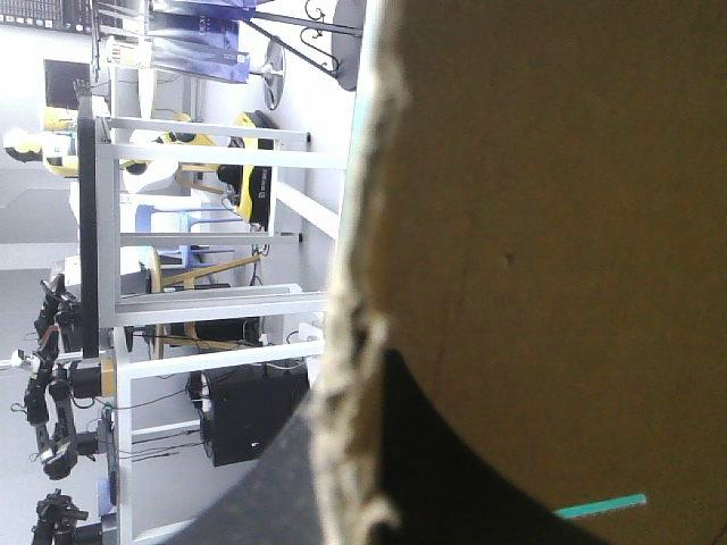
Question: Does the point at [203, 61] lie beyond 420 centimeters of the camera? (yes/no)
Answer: No.

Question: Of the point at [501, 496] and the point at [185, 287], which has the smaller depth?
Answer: The point at [501, 496].

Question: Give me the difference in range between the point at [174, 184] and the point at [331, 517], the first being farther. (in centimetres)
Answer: 479 centimeters.

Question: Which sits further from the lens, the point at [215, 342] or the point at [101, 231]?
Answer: The point at [215, 342].

